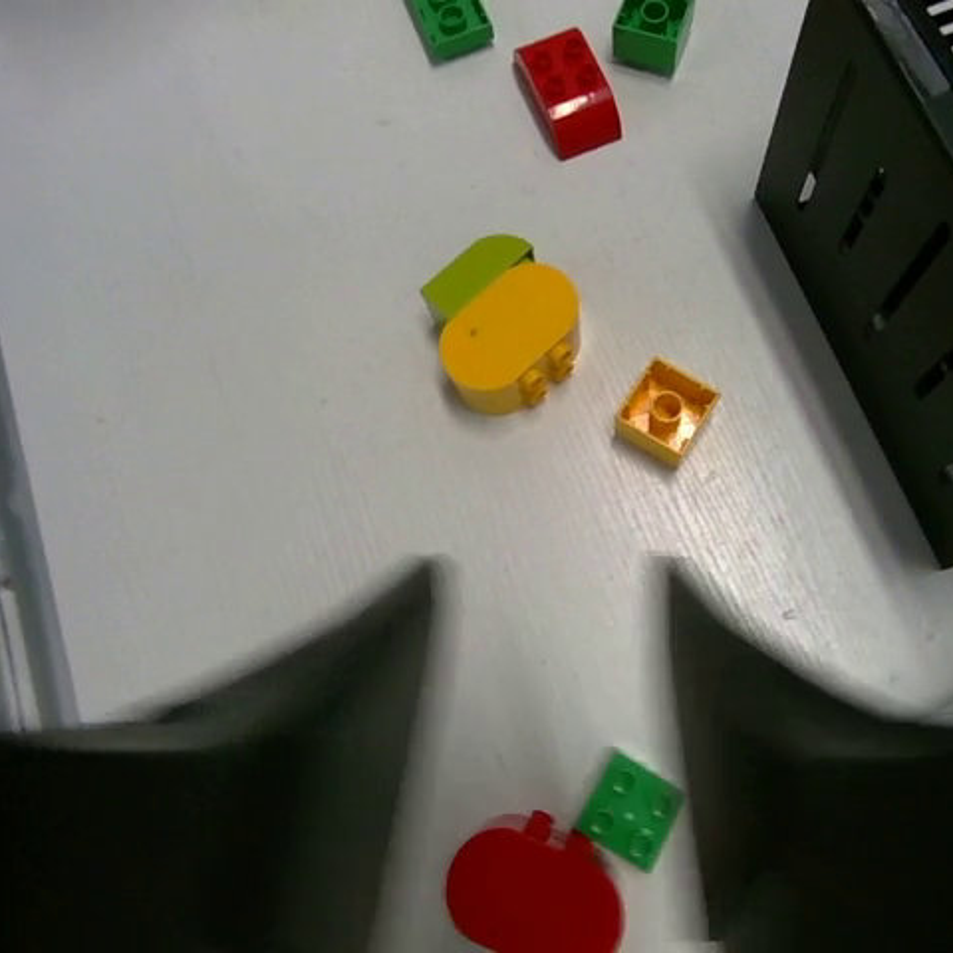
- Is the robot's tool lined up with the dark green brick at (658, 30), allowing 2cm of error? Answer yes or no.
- No.
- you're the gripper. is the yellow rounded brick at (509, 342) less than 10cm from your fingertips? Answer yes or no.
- No.
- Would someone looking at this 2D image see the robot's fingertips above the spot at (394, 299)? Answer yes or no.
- No.
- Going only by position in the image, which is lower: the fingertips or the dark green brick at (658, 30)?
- The fingertips.
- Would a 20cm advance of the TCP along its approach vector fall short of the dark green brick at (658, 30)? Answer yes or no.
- Yes.
